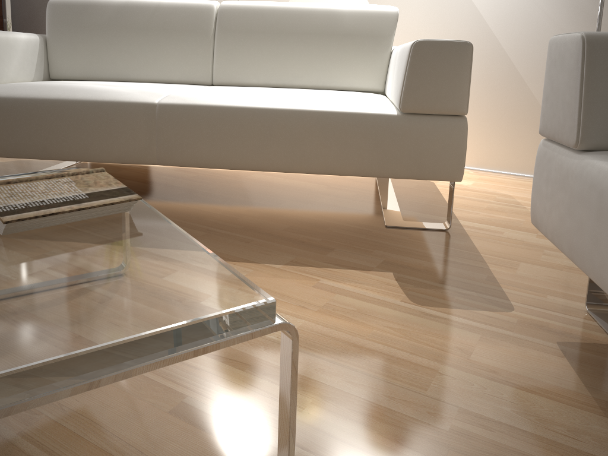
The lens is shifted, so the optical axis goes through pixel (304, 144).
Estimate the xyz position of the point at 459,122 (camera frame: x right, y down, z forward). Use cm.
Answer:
(43, -6, 143)

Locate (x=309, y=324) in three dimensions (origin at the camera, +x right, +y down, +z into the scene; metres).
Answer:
(0.01, 0.35, 1.02)

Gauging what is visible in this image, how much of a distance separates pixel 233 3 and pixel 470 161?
1.37 m

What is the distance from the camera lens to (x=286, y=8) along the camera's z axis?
2.08 metres

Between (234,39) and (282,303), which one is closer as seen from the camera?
(282,303)

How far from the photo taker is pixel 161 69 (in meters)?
2.10

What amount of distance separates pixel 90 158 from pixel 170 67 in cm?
66

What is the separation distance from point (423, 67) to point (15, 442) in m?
1.17

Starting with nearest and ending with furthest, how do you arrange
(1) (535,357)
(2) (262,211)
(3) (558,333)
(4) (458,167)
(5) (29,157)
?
(1) (535,357) → (3) (558,333) → (4) (458,167) → (5) (29,157) → (2) (262,211)

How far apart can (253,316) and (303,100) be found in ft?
3.38

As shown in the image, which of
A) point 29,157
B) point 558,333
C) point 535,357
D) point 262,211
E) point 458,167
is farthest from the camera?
point 262,211

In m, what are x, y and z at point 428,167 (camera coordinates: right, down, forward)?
(0.35, 0.06, 1.45)

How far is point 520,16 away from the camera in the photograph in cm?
238

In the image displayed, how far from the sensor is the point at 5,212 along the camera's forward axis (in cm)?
74

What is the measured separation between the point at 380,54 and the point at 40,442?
165cm

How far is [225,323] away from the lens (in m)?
0.55

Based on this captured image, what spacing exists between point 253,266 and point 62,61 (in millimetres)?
1367

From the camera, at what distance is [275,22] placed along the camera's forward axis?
2069 millimetres

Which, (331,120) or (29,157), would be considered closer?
(331,120)

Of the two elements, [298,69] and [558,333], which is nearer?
[558,333]

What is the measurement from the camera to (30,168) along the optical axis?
228 cm

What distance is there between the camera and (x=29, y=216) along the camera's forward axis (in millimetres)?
733

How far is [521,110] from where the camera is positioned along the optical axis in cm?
243
